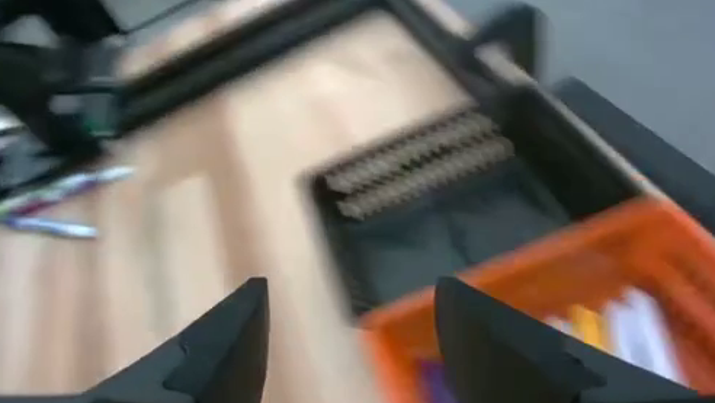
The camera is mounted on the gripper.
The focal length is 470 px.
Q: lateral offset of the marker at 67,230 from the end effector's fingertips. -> Left 22.9 centimetres.
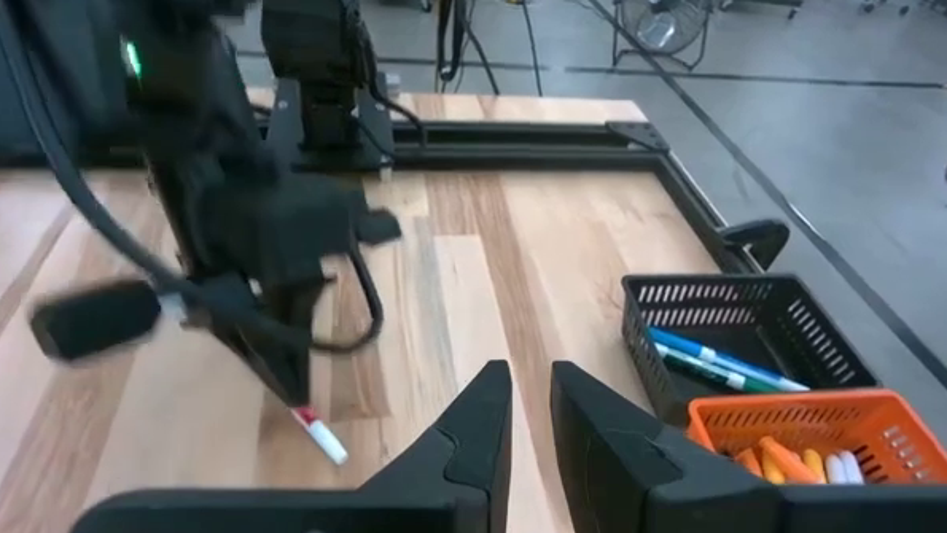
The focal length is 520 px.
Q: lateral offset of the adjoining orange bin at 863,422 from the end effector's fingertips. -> Right 24.8 centimetres.
